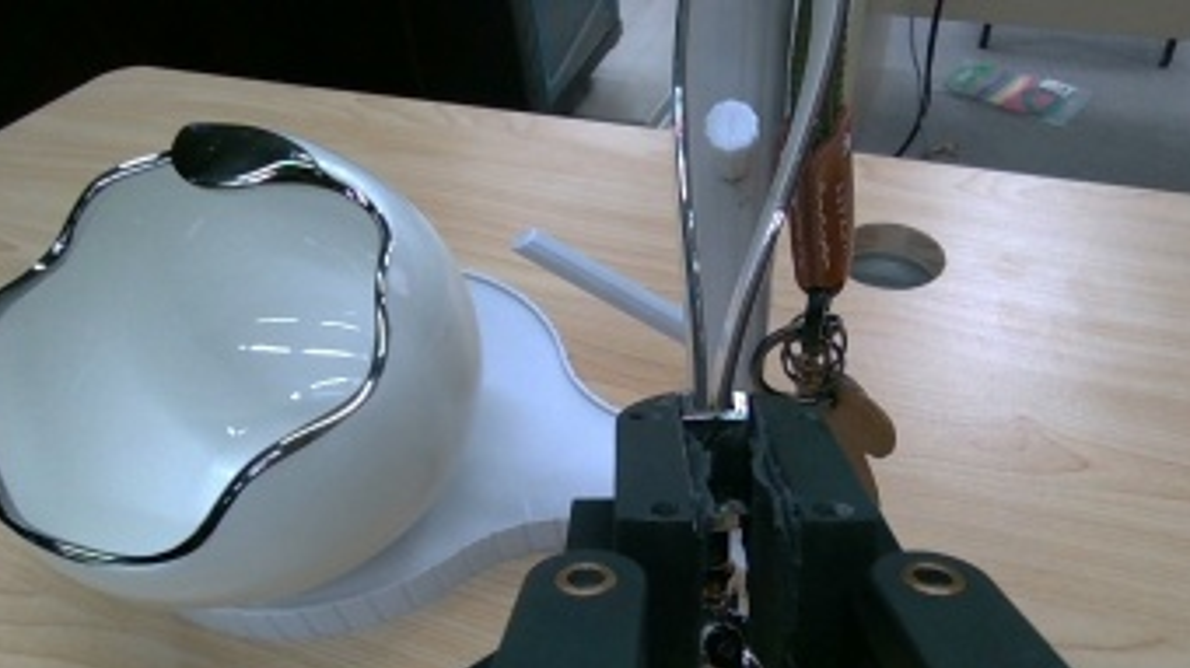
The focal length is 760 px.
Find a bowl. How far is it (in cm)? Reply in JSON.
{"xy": [218, 365], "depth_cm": 25.2}
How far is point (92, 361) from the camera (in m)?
0.234
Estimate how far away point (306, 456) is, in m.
0.169
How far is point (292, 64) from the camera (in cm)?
143.0
